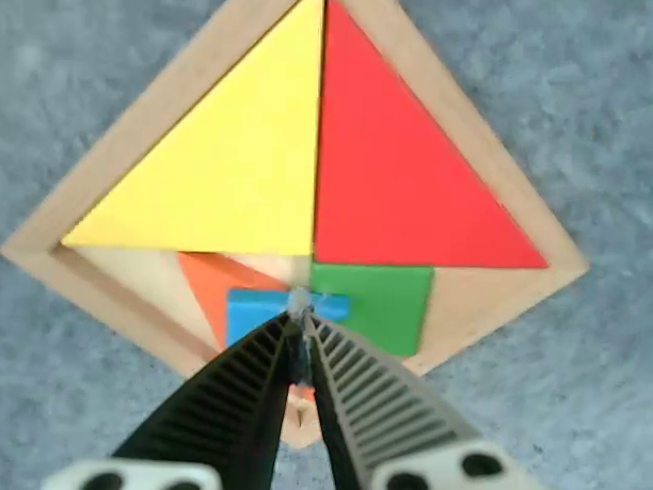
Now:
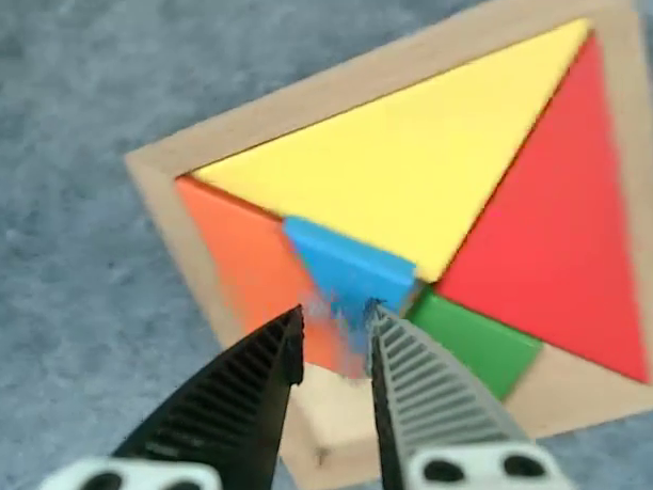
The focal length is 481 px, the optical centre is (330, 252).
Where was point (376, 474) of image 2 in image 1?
hidden
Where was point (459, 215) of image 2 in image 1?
[300, 192]
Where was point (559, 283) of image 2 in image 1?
[419, 215]
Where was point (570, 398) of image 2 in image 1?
[482, 302]
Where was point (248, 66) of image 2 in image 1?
[60, 132]
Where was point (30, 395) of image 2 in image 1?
[48, 443]
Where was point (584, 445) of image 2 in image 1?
[523, 330]
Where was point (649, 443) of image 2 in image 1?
[584, 309]
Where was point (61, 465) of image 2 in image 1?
hidden
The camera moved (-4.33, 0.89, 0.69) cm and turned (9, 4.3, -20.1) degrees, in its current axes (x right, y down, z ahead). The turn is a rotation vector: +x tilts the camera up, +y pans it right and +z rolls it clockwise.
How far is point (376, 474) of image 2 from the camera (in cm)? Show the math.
Match in image 1: hidden, so can't triangulate
Depth: about 14.5 cm
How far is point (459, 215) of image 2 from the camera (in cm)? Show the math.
Match in image 1: (300, 192)
Lens distortion: small
Without the rotation = (300, 192) rotated by (-9, -4.3, 20.1) degrees = (274, 253)
Shift in x = 274 - 459 = -185 px
Pixels from centre = 274 - 330 = -56 px
Depth = (focal length * move right - pixels from centre * move ahead) / shift = (481 * (-4.33) - (-56) * 0.69) / (-185) = (-2082.73 - (-38.64)) / (-185) = -2044.09 / (-185) = 11.0 cm
